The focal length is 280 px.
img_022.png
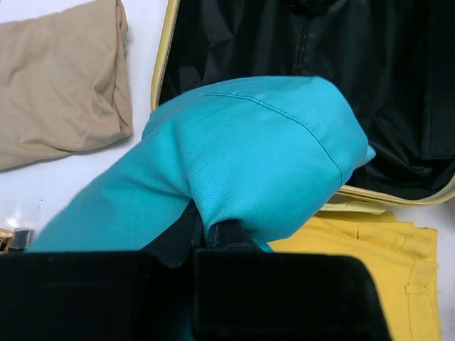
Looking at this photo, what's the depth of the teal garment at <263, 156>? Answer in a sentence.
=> Looking through the camera, the teal garment at <263, 156> is about 117 mm away.
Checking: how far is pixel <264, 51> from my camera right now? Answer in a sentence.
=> Pixel <264, 51> lies at roughly 443 mm from the camera.
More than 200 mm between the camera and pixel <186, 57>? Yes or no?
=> yes
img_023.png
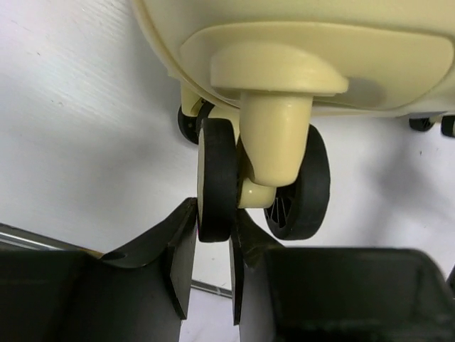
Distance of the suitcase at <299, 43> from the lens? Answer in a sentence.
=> In camera coordinates, the suitcase at <299, 43> has a depth of 80 mm.
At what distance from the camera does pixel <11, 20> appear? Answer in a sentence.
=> From the look of it, pixel <11, 20> is 220 mm from the camera.
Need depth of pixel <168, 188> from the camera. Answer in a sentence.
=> From the look of it, pixel <168, 188> is 307 mm from the camera.
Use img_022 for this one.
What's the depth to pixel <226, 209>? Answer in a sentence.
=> Along the camera's viewing axis, pixel <226, 209> is 105 mm out.
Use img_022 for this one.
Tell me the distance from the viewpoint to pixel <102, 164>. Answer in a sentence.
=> The range from the camera to pixel <102, 164> is 416 mm.
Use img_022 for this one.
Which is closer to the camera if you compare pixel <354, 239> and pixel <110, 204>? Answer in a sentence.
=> In the depth comparison of pixel <354, 239> and pixel <110, 204>, the closer one is pixel <110, 204>.
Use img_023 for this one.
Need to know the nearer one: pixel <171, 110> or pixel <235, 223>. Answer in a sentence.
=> Of pixel <171, 110> and pixel <235, 223>, the one in front from the camera's view is pixel <235, 223>.
